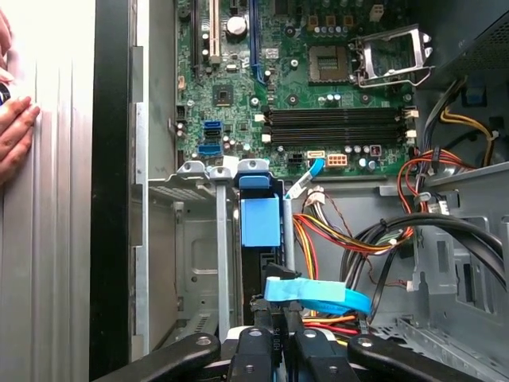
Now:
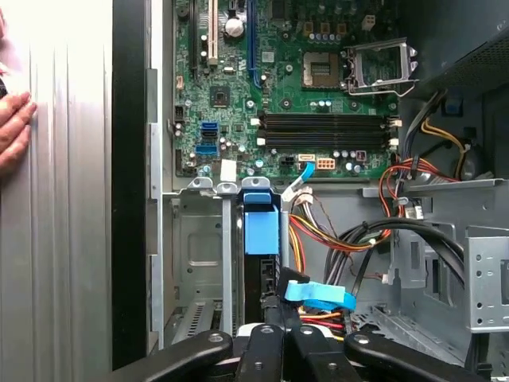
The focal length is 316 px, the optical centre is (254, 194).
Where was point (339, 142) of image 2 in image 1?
[350, 137]
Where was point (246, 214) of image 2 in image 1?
[243, 201]
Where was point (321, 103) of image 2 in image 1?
[330, 97]
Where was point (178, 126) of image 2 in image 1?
[180, 125]
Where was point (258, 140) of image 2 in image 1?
[263, 137]
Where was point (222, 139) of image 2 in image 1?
[225, 138]
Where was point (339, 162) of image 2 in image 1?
[351, 158]
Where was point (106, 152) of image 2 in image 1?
hidden
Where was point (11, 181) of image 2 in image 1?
[14, 188]
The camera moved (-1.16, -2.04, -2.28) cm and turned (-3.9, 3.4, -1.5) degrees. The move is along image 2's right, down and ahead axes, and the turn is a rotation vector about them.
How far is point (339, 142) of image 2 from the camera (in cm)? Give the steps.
In image 1: (350, 137)
Lens distortion: small
With the camera's turn undone = (350, 137) rotated by (3.9, -3.4, 1.5) degrees = (333, 118)
Disparity in y = 118 - 142 = -24 px
Pixels from centre = 118 - 194 = -76 px
Depth = (focal length × move down - pixels from centre × move ahead) / disparity = (316 × (-2.04) - (-76) × (-2.28)) / (-24) = (-644.64 - 173.28) / (-24) = -817.92 / (-24) = 34.1 cm
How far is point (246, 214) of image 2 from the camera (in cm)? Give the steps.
In image 1: (243, 201)
Lens distortion: small
With the camera's turn undone = (243, 201) rotated by (3.9, -3.4, 1.5) degrees = (224, 179)
Disparity in y = 179 - 214 = -35 px
Pixels from centre = 179 - 194 = -15 px
Depth = (focal length × move down - pixels from centre × move ahead) / disparity = (316 × (-2.04) - (-15) × (-2.28)) / (-35) = (-644.64 - 34.2) / (-35) = -678.84 / (-35) = 19.4 cm
